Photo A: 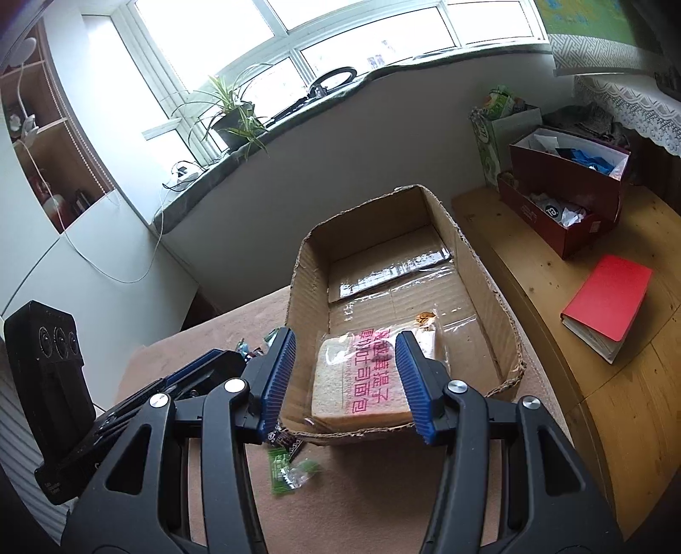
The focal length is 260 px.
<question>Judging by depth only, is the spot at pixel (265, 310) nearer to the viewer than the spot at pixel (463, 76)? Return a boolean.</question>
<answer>True</answer>
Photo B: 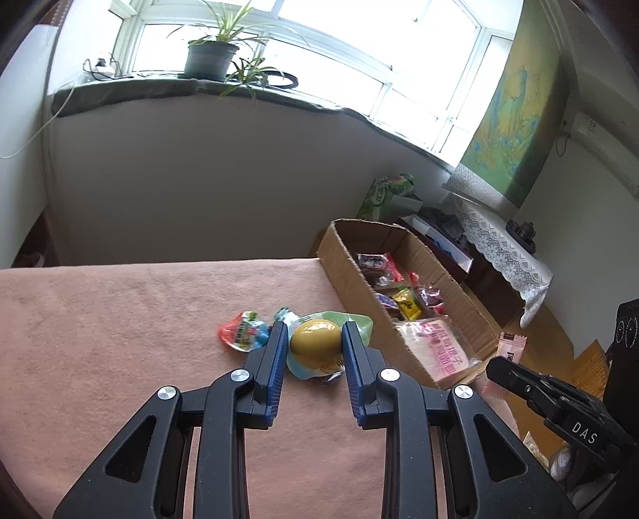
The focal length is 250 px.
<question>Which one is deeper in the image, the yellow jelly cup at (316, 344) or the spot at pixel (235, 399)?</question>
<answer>The yellow jelly cup at (316, 344).</answer>
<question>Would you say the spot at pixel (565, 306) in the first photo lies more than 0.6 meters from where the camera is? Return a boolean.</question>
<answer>False</answer>
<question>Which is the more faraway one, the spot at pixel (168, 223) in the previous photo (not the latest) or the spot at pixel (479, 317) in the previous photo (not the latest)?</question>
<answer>The spot at pixel (168, 223) in the previous photo (not the latest).</answer>
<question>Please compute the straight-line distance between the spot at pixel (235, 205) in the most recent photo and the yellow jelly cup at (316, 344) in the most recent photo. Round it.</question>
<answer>0.67 meters.</answer>
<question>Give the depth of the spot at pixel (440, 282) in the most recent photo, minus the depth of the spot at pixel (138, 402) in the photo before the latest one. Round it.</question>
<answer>0.22 meters.</answer>
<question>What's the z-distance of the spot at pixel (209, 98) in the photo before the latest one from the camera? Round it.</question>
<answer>1.10 meters.</answer>
